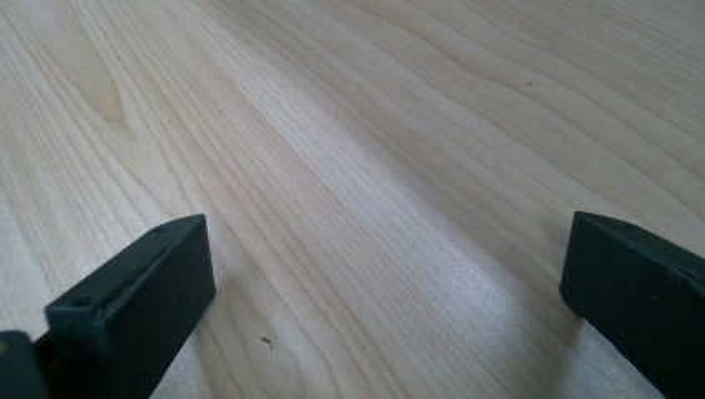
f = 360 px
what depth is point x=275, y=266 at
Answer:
98 millimeters
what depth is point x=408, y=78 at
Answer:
130 millimeters
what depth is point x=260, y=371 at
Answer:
87 millimeters
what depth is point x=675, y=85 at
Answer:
129 millimeters
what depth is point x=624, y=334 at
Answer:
68 millimeters
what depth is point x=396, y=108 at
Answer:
124 millimeters
